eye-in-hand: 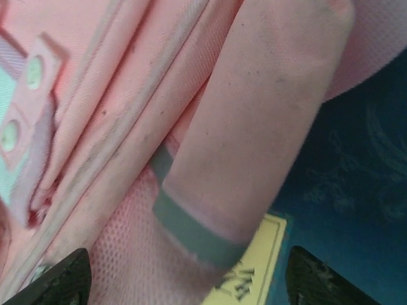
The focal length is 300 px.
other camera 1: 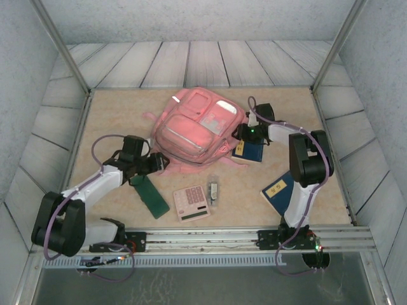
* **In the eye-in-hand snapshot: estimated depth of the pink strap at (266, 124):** 9 centimeters
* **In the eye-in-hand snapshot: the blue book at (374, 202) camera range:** 11 centimeters
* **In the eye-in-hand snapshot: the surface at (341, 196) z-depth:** 12 centimeters
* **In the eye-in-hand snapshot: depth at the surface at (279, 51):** 9 centimeters
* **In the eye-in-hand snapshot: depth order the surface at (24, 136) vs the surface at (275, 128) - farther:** the surface at (24, 136)
